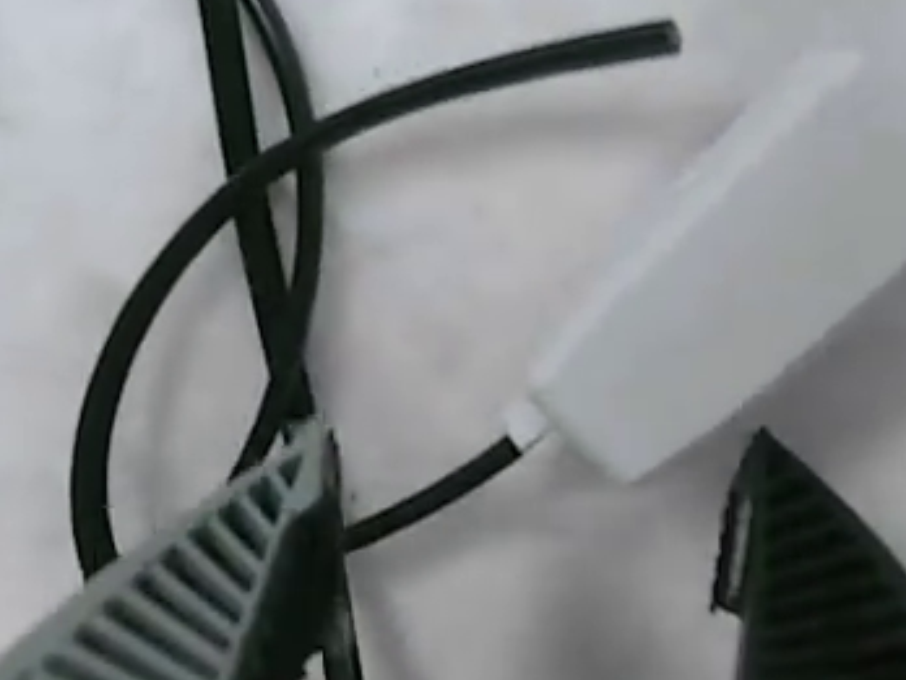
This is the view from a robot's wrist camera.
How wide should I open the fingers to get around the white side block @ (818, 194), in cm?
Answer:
2.2 centimetres
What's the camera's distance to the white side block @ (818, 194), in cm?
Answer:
12.2 centimetres
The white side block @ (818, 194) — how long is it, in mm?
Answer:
48 millimetres
